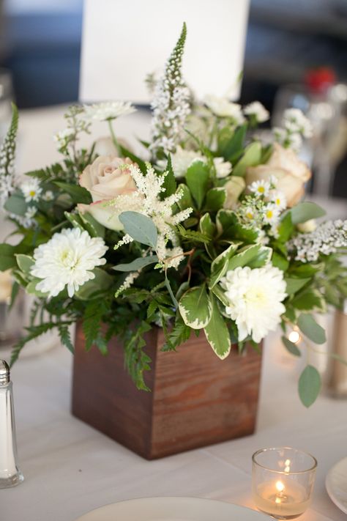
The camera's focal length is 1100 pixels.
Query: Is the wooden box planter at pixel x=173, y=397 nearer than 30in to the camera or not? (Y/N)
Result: N
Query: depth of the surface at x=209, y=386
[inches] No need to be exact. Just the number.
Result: 42
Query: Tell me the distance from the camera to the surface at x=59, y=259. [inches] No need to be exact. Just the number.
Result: 38
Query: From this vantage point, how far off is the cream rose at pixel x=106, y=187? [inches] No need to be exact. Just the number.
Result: 38
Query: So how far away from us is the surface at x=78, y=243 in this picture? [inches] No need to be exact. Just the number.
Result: 39
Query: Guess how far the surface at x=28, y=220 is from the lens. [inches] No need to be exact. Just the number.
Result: 43
